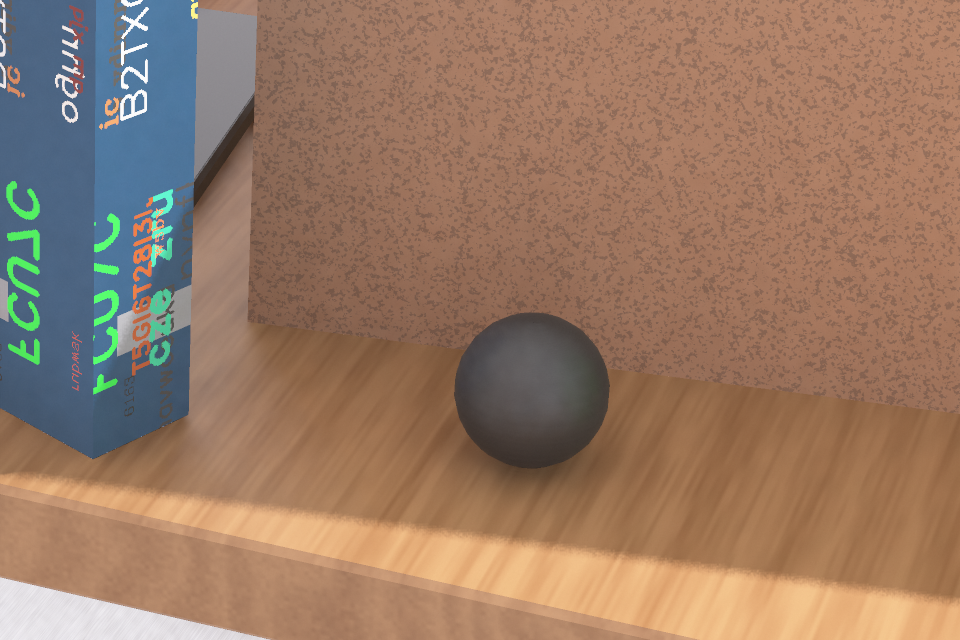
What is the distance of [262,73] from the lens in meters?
0.931

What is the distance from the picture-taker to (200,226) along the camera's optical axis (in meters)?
1.023

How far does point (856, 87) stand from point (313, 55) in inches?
6.04

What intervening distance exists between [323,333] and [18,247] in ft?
0.380

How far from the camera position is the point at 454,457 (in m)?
0.907

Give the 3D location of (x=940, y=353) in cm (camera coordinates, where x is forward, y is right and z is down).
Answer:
(93.8, 13.2, 1.0)

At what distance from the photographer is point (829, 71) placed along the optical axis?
0.904 m

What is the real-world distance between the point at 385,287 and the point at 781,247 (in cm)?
11.7

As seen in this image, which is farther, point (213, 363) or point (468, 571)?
point (213, 363)

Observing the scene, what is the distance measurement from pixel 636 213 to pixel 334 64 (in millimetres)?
96

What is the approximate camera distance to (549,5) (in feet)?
2.979

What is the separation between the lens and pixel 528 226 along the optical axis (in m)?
0.940

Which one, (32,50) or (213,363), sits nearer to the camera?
(32,50)

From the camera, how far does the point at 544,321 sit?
0.890m

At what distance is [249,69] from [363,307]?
6.97 inches

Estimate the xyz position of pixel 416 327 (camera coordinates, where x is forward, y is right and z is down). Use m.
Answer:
(0.961, -0.019, 0.002)

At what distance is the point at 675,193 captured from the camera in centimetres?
92.8

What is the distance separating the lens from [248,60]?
3.669 feet

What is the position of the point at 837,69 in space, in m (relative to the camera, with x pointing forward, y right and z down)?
(0.903, 0.099, -0.069)

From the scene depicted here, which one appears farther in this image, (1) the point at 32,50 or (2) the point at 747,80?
(2) the point at 747,80
